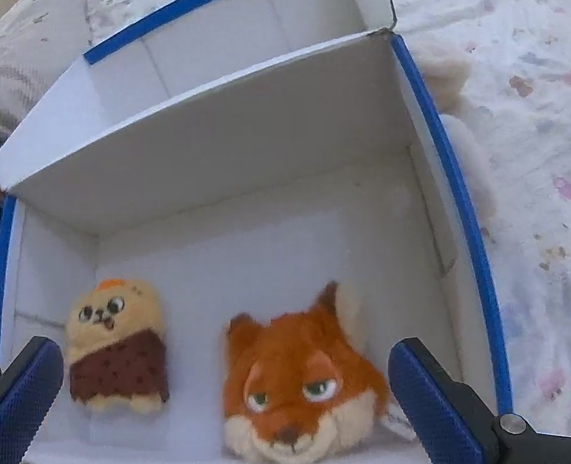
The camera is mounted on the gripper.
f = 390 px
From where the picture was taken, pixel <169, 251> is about 13.7 in away.
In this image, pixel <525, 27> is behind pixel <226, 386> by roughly 5.6 in.
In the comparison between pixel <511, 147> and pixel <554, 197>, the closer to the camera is pixel <554, 197>.
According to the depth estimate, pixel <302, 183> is 12.8 in from the camera.
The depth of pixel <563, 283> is 9.0 in.
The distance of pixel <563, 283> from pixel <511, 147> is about 5.2 in.
